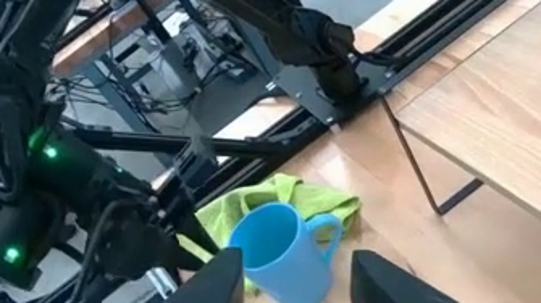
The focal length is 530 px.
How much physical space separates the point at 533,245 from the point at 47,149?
1.470 feet

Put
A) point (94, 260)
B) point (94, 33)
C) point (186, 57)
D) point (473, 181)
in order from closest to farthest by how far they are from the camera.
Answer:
point (94, 260), point (473, 181), point (94, 33), point (186, 57)

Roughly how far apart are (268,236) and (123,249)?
0.186 m

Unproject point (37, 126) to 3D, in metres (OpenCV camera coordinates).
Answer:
(-0.190, -0.020, 0.424)

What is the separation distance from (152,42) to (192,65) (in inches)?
22.02

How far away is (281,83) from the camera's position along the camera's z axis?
0.908 metres

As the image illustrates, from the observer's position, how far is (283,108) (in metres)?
0.874

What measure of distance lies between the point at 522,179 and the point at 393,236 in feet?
0.744

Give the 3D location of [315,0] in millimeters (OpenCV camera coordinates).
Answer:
(252, -845, 3007)

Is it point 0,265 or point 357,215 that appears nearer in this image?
point 0,265

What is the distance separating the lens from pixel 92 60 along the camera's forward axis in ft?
6.266

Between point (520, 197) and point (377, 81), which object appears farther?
point (377, 81)

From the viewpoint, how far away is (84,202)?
0.443 m

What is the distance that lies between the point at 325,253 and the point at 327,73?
28.2cm

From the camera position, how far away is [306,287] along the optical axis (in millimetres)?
550

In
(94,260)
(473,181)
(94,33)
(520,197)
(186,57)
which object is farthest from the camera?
(186,57)

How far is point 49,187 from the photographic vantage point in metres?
0.431

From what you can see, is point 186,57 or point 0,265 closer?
point 0,265

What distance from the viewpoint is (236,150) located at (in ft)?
2.441

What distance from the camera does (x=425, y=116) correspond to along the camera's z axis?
18.71 inches

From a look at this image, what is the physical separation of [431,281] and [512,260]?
7.8 centimetres

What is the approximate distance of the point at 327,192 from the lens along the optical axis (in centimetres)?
66.2

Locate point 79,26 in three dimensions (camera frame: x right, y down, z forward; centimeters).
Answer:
(-70.1, -45.8, 193.3)
